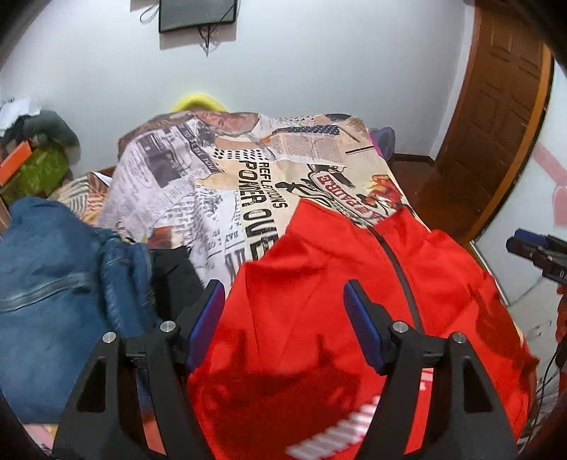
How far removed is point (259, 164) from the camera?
0.476 meters

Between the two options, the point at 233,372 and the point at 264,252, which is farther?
the point at 264,252

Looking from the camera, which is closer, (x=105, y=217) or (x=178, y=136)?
(x=105, y=217)

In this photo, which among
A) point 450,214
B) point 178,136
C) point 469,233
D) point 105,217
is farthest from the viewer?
point 450,214

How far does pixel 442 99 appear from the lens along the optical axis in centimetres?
131.7

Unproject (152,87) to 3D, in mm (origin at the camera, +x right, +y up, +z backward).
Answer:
(-718, 777, -843)

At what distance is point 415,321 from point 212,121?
60.3 centimetres

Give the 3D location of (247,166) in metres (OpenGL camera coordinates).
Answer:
(-0.079, 0.136, -0.461)

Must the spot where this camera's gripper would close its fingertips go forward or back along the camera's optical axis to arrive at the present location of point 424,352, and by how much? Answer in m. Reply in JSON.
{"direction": "back", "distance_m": 0.071}

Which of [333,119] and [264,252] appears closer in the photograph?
[264,252]

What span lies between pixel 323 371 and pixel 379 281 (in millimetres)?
120

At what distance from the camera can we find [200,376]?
0.546ft

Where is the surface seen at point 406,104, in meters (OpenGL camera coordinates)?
(0.969, 0.986, -1.320)

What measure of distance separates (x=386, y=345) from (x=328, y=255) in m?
0.179

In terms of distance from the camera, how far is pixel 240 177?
43.6cm

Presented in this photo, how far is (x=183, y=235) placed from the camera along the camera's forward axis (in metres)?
0.344

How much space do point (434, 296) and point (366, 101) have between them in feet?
4.882

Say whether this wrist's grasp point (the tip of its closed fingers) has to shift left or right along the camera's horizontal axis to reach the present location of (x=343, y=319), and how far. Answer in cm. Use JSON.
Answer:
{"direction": "right", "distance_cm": 6.4}

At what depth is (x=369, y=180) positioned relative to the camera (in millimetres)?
522

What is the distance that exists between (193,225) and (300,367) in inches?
10.72

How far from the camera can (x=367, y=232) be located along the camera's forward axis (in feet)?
0.938

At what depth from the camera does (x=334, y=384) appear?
17.1cm

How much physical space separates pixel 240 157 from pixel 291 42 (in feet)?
3.169

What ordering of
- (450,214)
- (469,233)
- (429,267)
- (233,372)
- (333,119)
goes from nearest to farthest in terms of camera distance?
1. (233,372)
2. (429,267)
3. (333,119)
4. (469,233)
5. (450,214)

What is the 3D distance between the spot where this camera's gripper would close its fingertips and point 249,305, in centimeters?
10.0

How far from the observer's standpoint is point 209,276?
0.284 meters

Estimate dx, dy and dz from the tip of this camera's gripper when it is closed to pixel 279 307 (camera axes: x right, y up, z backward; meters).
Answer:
(-0.005, -0.051, -0.095)
